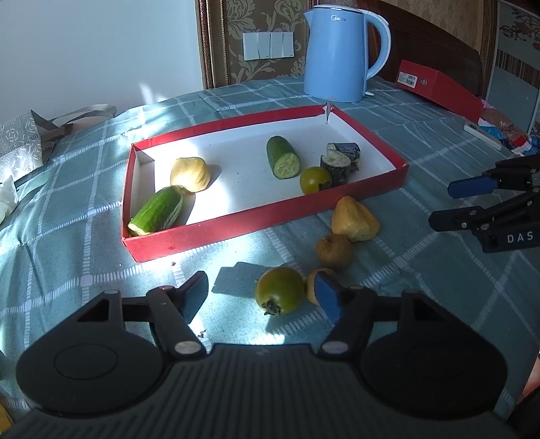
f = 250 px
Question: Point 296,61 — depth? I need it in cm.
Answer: 72.0 centimetres.

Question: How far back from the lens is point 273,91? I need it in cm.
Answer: 55.1 centimetres.

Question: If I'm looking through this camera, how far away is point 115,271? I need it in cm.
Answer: 19.8 centimetres.

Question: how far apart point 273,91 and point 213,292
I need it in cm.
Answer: 51.2 centimetres.

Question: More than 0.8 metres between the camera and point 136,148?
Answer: No.

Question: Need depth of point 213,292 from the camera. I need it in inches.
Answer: 7.4 inches.

